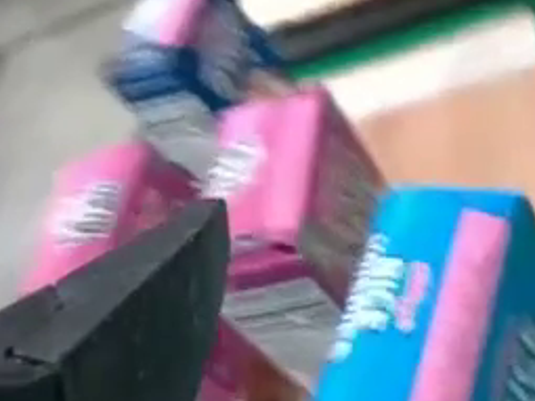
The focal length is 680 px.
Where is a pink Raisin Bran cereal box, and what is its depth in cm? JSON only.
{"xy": [294, 177], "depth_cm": 20.5}
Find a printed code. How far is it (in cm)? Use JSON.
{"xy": [284, 313], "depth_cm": 20.7}
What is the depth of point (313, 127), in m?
0.220
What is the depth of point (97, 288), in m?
0.074
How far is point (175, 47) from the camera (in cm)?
30.3
